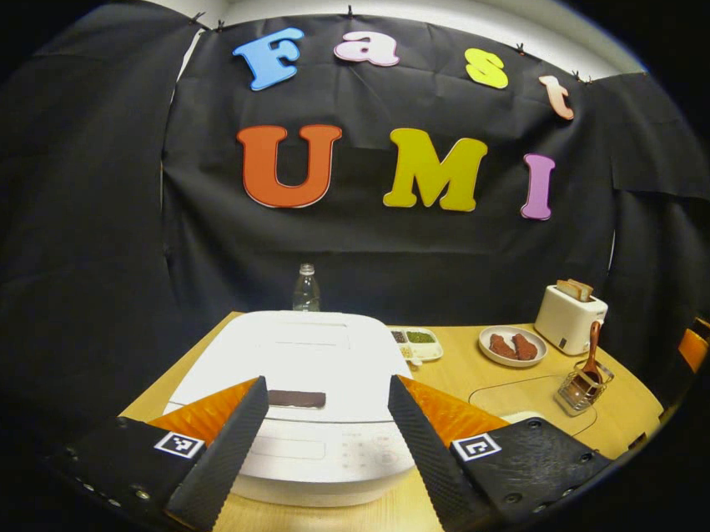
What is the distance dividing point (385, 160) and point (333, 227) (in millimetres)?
271

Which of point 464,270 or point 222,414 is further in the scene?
point 464,270

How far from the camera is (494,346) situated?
1.805 feet

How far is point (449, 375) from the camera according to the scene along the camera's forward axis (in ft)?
1.554

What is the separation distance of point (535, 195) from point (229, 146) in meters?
1.001

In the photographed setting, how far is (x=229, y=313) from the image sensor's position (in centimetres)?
72.4

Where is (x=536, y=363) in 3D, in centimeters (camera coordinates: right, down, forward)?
(43.4, 25.8, 48.1)

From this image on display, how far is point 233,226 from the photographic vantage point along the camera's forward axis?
717mm

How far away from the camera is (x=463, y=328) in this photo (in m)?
0.691

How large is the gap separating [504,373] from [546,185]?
2.396ft

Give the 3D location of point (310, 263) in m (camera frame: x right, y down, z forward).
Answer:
(-0.131, -0.010, 0.781)

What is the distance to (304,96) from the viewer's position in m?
0.625

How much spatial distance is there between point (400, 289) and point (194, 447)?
811mm

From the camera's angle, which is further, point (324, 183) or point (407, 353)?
point (324, 183)

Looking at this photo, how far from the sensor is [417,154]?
715mm

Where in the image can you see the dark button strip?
(296, 398)

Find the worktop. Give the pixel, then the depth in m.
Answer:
(518, 396), 0.379 m

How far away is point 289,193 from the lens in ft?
2.347

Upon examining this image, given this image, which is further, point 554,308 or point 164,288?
point 164,288
